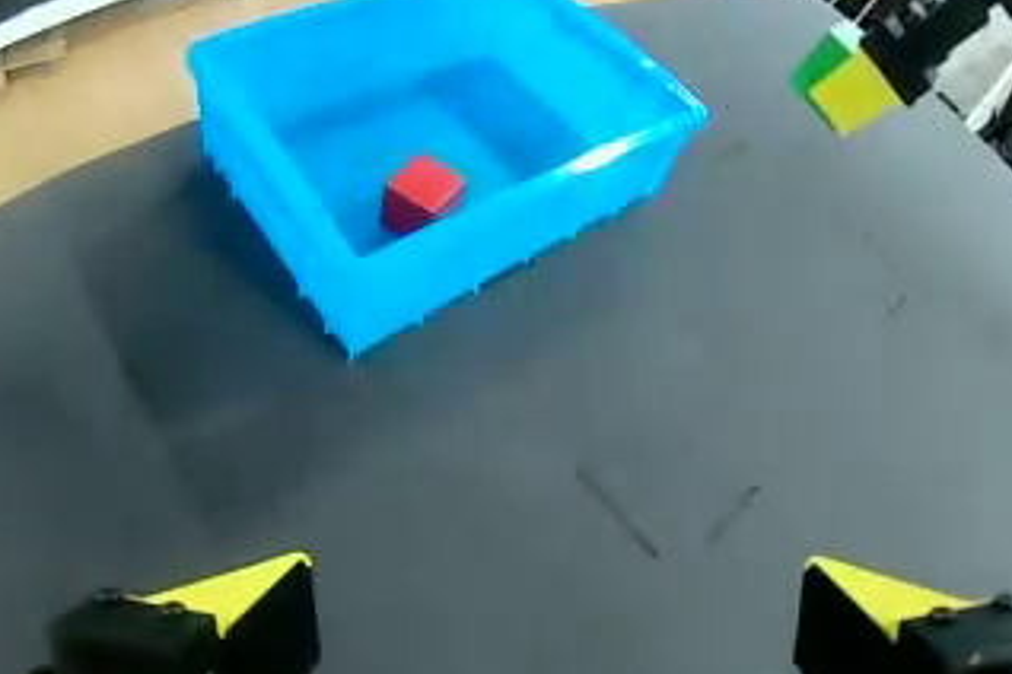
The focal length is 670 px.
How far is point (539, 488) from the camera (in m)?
0.280
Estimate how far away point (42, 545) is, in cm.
19.5
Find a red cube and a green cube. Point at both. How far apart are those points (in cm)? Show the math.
Red cube: at (424, 192), depth ≈ 31.0 cm
Green cube: at (844, 81), depth ≈ 21.2 cm
Gap across the image ≈ 16.7 cm
Depth gap = 31.0 - 21.2 = 9.8 cm
Distance = √(gap across the image² + depth gap²) = √(16.7² + 9.8²) = 19.4 cm
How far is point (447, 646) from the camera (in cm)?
23.0
